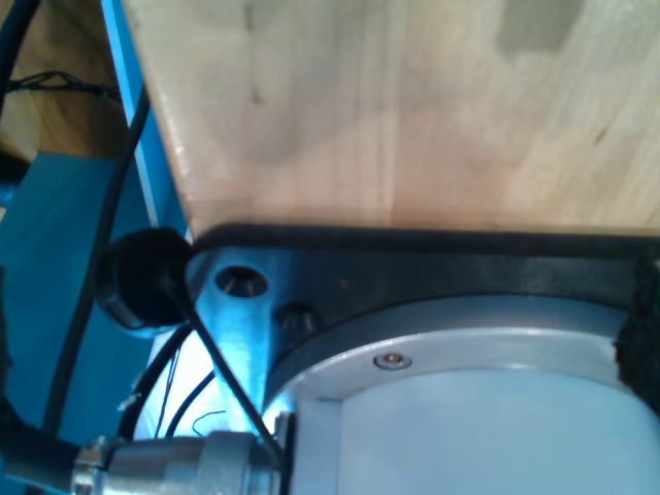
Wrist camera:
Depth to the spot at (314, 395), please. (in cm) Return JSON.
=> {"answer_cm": 15.4}
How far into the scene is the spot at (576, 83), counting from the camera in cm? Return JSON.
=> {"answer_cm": 10.3}
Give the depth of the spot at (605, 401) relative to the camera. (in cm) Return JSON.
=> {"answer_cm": 13.7}
